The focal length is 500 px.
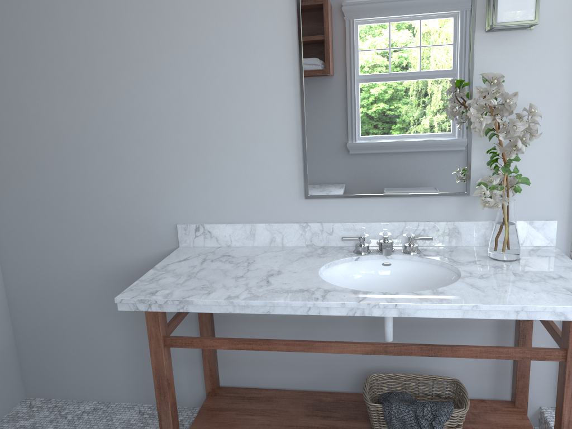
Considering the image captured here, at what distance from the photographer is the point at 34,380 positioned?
271cm

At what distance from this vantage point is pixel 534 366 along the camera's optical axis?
2.22 meters

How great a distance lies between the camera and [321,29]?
2013 mm

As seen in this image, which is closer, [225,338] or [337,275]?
[225,338]

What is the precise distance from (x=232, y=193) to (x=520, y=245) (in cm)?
127

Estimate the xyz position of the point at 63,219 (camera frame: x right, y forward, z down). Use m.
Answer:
(-1.10, 2.44, 0.02)

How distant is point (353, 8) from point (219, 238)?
1.15m

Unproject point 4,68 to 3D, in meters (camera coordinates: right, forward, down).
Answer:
(-1.31, 2.31, -0.68)

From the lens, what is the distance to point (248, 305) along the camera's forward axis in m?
1.68

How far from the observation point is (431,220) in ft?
7.04

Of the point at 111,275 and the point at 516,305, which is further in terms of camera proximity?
the point at 111,275

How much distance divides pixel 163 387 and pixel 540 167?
5.65 ft

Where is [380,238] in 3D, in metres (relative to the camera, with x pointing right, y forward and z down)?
(0.42, 2.18, 0.10)

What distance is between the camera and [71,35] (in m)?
2.22

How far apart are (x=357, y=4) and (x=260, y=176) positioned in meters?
0.82

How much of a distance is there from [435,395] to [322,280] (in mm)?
779

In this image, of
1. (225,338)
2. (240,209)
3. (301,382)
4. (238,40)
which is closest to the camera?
(225,338)

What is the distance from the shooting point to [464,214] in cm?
211

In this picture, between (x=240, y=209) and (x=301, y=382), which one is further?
(x=301, y=382)

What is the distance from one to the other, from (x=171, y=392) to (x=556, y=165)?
1770 millimetres

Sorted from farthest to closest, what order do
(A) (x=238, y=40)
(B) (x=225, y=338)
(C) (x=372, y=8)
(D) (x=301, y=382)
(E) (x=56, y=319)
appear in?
(E) (x=56, y=319), (D) (x=301, y=382), (A) (x=238, y=40), (C) (x=372, y=8), (B) (x=225, y=338)

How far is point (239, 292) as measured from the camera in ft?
5.73

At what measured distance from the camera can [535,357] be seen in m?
1.60
